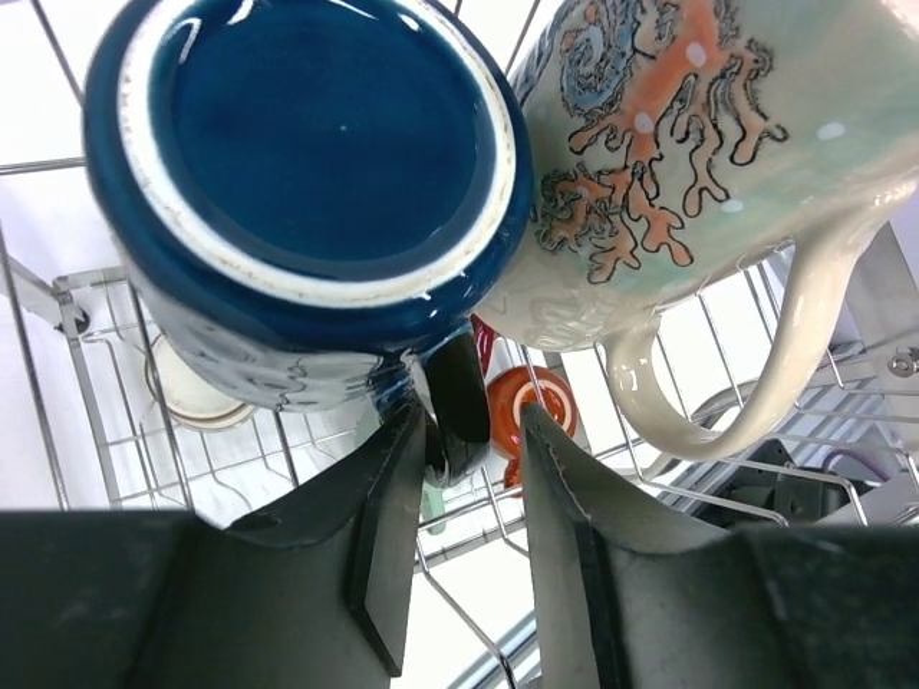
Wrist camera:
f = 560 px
How far should the end effector advance along its axis to be level with the printed mug at [710, 132]? In inches, please.
The printed mug at [710, 132] is 0.4 in ahead.

How far do I shift left or right to line up with the printed mug at [710, 132]? In inches, please.
Around 1.6 in right.

How far are the tips of the gripper jaws from the navy mug at [310, 165]? In inches, please.
I'd put it at 3.0 in.

